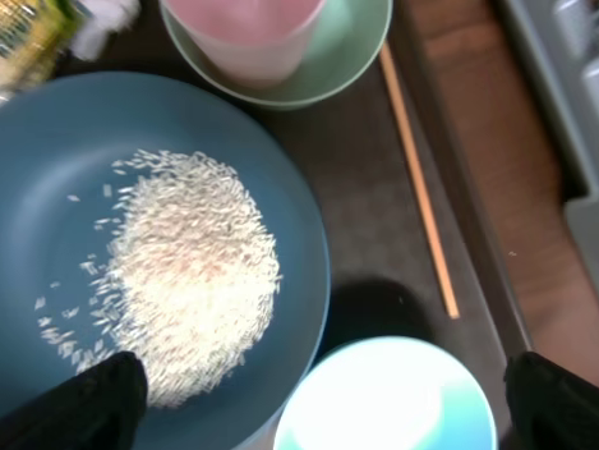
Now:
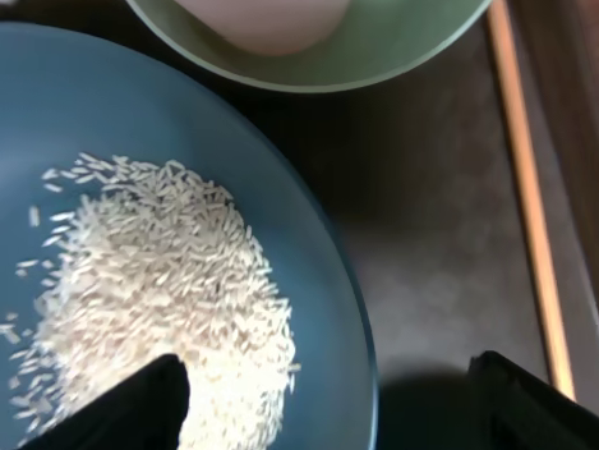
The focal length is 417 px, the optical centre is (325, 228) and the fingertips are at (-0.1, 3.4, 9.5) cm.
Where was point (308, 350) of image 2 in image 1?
[289, 265]
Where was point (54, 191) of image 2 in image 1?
[120, 173]
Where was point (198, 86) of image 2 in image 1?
[224, 102]
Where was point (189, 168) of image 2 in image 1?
[208, 155]
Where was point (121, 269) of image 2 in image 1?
[168, 219]
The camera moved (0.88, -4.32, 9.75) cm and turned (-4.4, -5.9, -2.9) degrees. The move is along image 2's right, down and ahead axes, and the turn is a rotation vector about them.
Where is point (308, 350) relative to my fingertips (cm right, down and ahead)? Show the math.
Same point in image 1: (289, 265)
Lens distortion: small
With the camera's turn undone = (289, 265) rotated by (4.4, 5.9, 2.9) degrees = (331, 232)
Parallax in y = 232 − 350 = -118 px
Pixels from centre = 232 − 228 = 4 px
Depth = (focal length × move down − pixels from centre × move ahead) / parallax = (417 × (-4.32) − 4 × 9.75) / (-118) = (-1801.44 − 39) / (-118) = -1840.44 / (-118) = 15.6 cm
Right of the camera = (x − centre x) × depth / focal length = (308 − 325) × 15.6 / 417 = -0.6 cm
Down from the camera = (y − centre y) × depth / focal length = (350 − 228) × 15.6 / 417 = 4.6 cm
Offset = (right, down, depth) − fingertips = (-0.6, 4.6, 15.6) − (-0.1, 3.4, 9.5) = (-0.5, 1.2, 6.1) cm
Would closing now pinch that exact spot? no
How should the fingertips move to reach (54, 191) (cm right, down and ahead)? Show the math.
Same point in image 1: (120, 173)
Lens distortion: small
With the camera's turn undone = (120, 173) rotated by (4.4, 5.9, 2.9) degrees = (172, 134)
Parallax in x = 172 − 54 = 118 px
Pixels from centre = 172 − 325 = -153 px
Depth = (focal length × move right − pixels from centre × move ahead) / parallax = (417 × 0.88 − (-153) × 9.75) / 118 = (366.96 − (-1491.75)) / 118 = 1858.71 / 118 = 15.8 cm
Right of the camera = (x − centre x) × depth / focal length = (54 − 325) × 15.8 / 417 = -10.3 cm
Down from the camera = (y − centre y) × depth / focal length = (191 − 228) × 15.8 / 417 = -1.4 cm
Offset = (right, down, depth) − fingertips = (-10.3, -1.4, 15.8) − (-0.1, 3.4, 9.5) = (-10.2, -4.8, 6.3) cm
Would closing now pinch that exact spot? no
